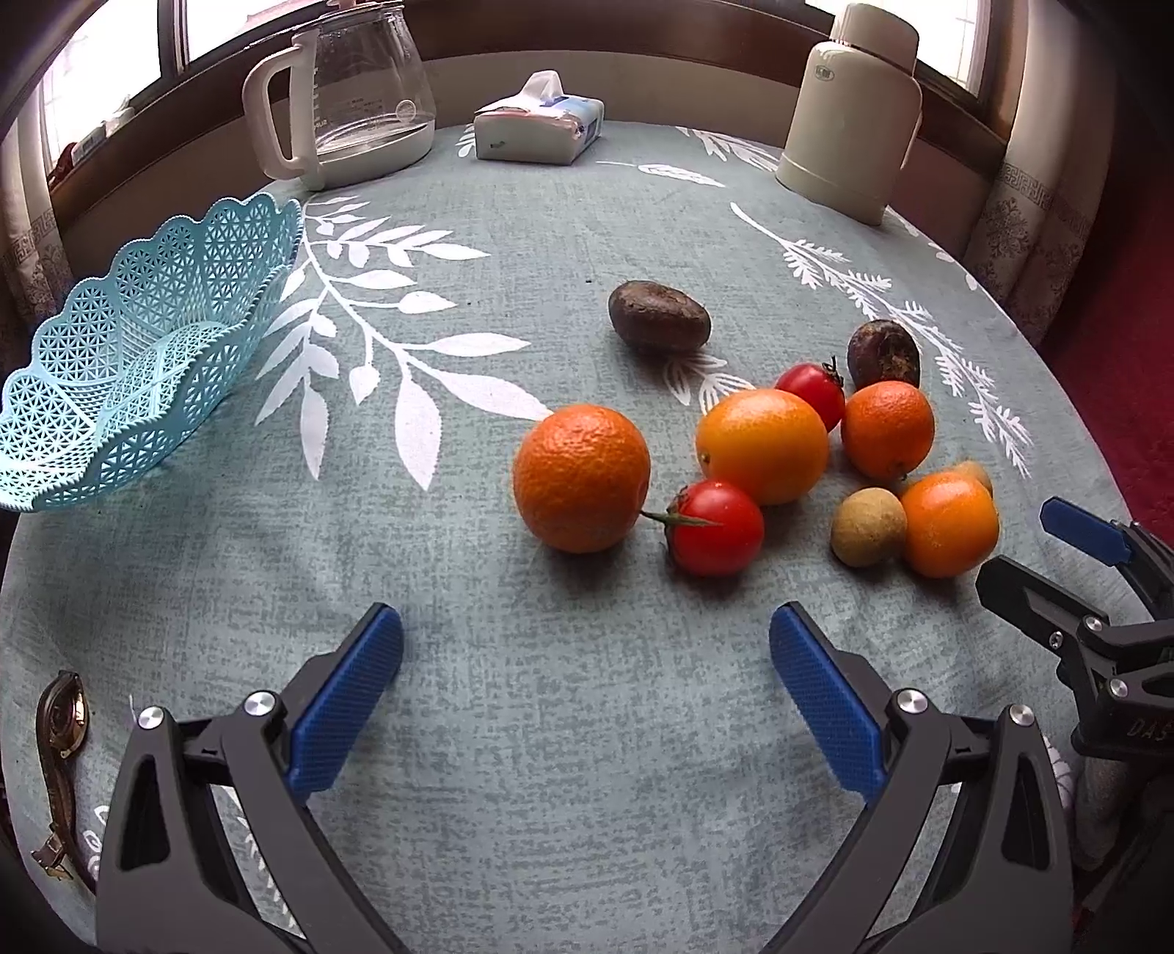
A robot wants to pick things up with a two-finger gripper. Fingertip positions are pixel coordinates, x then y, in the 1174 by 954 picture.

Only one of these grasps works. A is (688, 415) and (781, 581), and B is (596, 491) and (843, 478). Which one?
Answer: A

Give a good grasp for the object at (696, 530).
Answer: [[674, 415], [817, 534]]

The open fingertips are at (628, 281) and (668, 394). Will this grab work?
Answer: Yes

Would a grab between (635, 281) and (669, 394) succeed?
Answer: Yes

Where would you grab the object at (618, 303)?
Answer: [[580, 315], [731, 346]]

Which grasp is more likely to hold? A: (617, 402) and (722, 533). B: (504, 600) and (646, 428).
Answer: B

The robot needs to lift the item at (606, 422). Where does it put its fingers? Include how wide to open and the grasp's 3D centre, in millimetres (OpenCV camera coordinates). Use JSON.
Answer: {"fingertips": [[491, 509], [666, 500]], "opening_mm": 50, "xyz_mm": [-1, 7, 126]}

